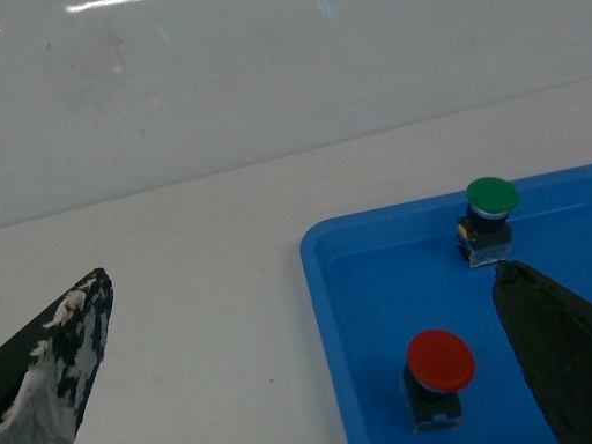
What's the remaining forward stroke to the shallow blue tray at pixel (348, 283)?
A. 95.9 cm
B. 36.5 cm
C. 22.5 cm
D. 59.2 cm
C. 22.5 cm
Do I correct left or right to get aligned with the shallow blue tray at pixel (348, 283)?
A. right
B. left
A. right
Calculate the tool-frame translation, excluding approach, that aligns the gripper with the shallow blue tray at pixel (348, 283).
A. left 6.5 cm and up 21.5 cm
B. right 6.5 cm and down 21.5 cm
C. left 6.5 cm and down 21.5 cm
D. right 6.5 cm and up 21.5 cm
B. right 6.5 cm and down 21.5 cm
